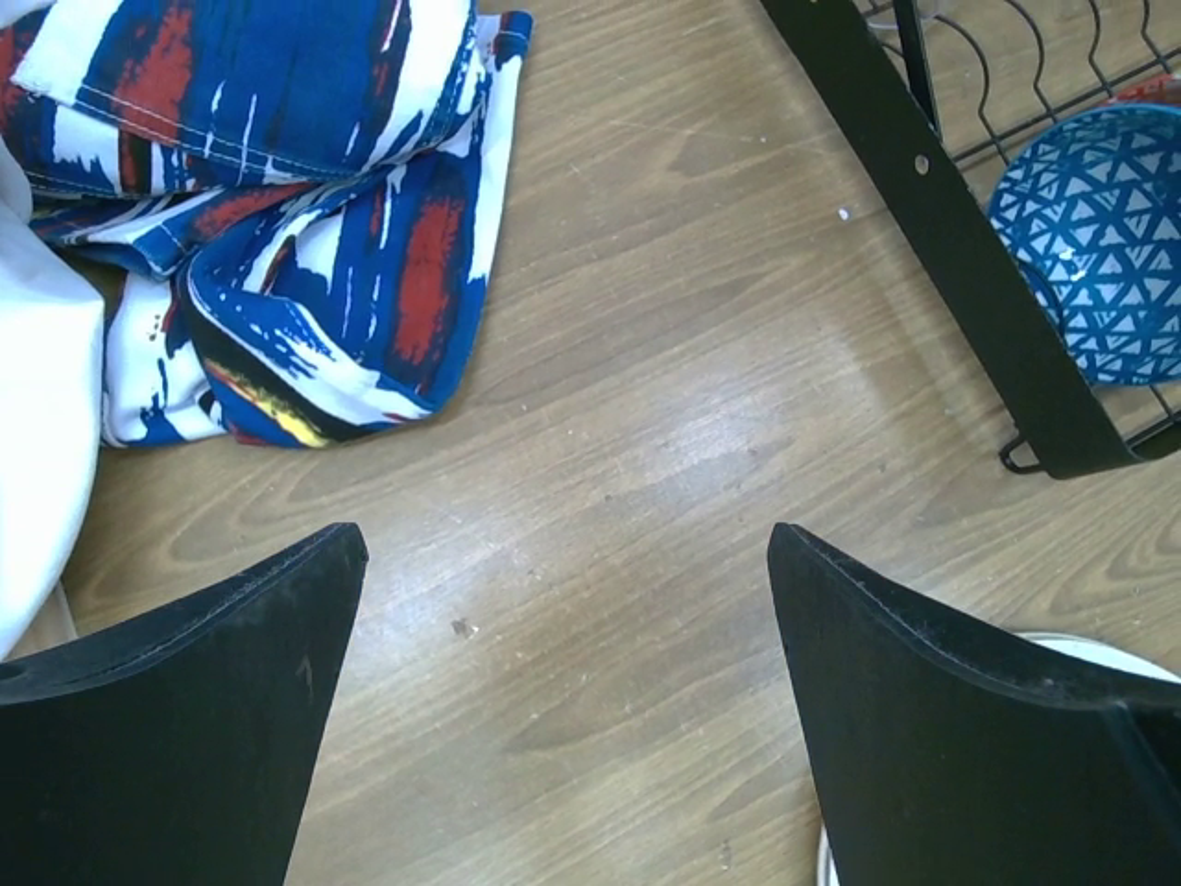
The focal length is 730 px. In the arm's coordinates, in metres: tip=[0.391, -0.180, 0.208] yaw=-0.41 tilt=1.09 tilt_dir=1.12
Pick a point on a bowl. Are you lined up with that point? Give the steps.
Bowl: at (1098, 242)
Where the gripper would land if it went straight down: (554, 580)
Offset right in the image ≈ 0.242 m
Offset up in the image ≈ 0.145 m
Image right, in the arm's axes = (cos(yaw), sin(yaw)) = (cos(-0.41), sin(-0.41)) = (0.917, -0.399)
Image up, in the arm's axes = (-sin(yaw), cos(yaw)) = (0.399, 0.917)
Move = offset right · image right + offset up · image up = 0.242 · (0.917, -0.399) + 0.145 · (0.399, 0.917) = (0.280, 0.036) m
Target = tip + move = (0.391, -0.180) + (0.280, 0.036) = (0.671, -0.144) m
Length of the move = √(0.280² + 0.036²) = 0.282 m
Lined up (within 0.02 m)? 0.282 ≥ 0.02, so no
